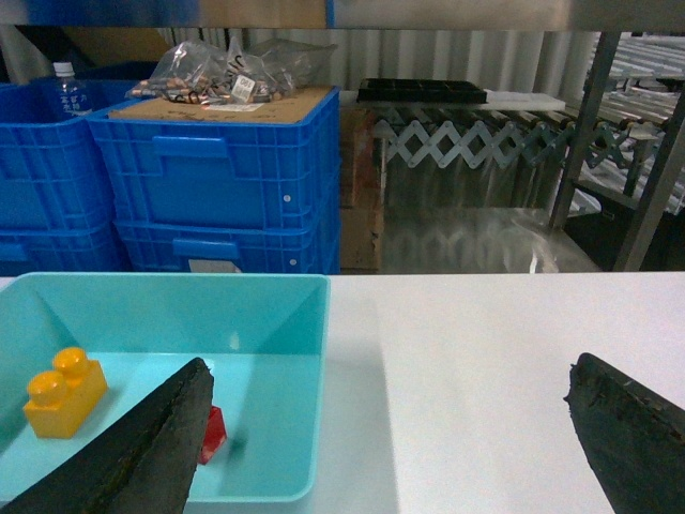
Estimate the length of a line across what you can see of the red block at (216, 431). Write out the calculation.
Real span ≈ 4.2 cm
Edge pixels: (210, 459), (221, 410)
Apparent span = √((221 − 210)² + (459 − 410)²) = 50 px
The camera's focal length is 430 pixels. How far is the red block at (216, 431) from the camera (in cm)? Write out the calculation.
Depth = focal length × real span / apparent span = 430 × 4.2 / 50 = 36.1 cm
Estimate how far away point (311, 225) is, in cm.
67.3
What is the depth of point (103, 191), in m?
0.663
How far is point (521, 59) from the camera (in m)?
1.976
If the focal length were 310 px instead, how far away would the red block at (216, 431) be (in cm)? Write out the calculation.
Depth = focal length × real span / apparent span = 310 × 4.2 / 50 = 26.0 cm
